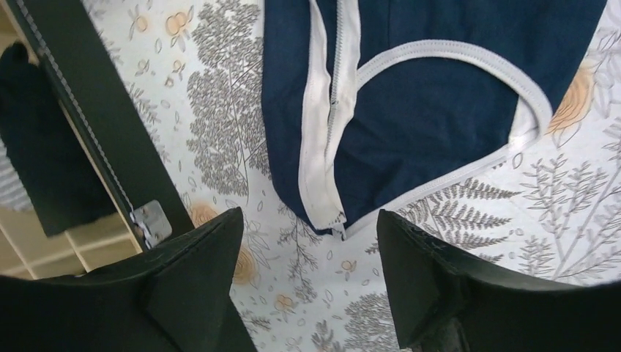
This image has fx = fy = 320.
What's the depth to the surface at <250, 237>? approximately 10 inches
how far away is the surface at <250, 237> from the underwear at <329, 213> approximately 3 inches
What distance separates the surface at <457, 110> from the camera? approximately 7 inches
